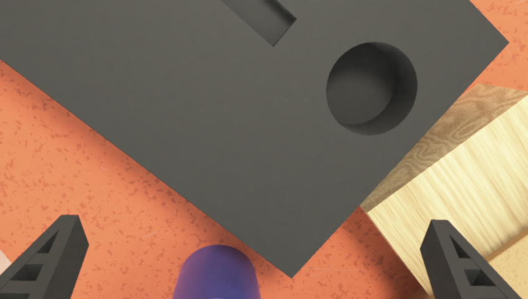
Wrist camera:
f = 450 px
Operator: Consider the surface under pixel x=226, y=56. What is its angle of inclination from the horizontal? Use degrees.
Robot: 0°
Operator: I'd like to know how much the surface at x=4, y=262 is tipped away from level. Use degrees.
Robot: 90°
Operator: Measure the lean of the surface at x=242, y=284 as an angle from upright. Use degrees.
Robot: 0°
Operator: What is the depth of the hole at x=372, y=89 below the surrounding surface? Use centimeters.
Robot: 2.6 cm
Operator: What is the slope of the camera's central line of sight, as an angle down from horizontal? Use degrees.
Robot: 76°
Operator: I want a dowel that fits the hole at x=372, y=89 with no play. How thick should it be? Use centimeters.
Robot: 3.8 cm
